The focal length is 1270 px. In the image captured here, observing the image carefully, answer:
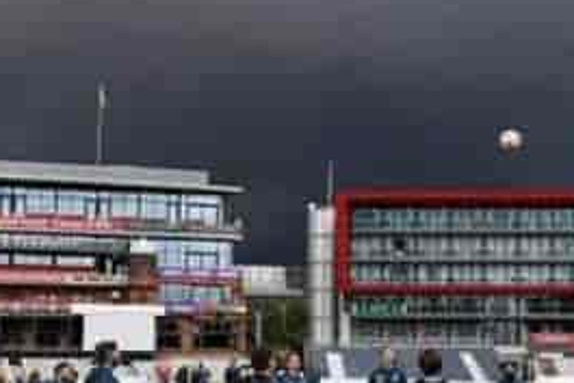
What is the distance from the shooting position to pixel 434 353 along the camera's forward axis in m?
12.5

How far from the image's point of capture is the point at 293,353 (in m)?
21.3

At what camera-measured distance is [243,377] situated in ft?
43.8

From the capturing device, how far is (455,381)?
127 feet
